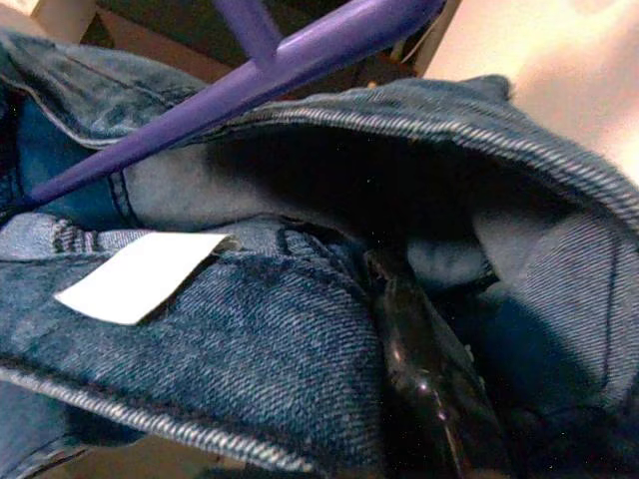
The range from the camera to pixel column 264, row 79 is 2.5 in.
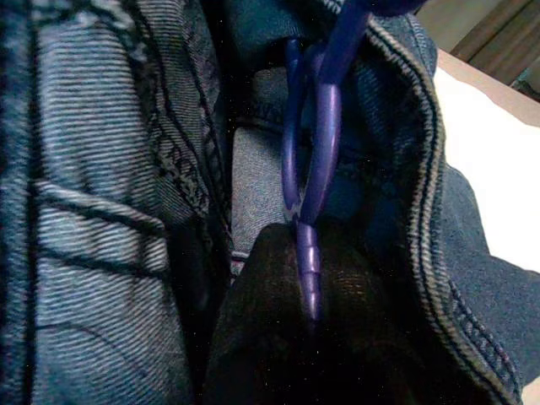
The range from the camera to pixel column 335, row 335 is 2.3 in.
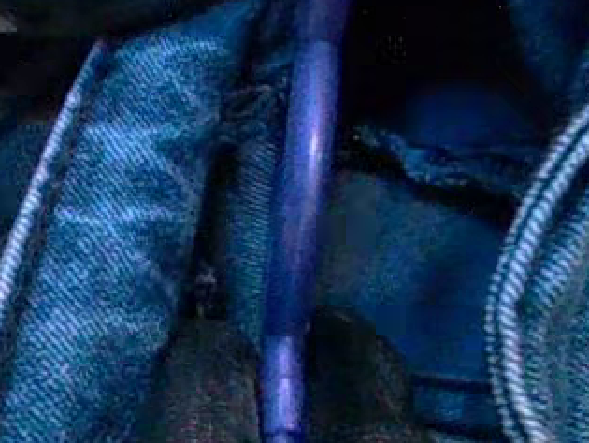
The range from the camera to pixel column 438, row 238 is 4.3 in.
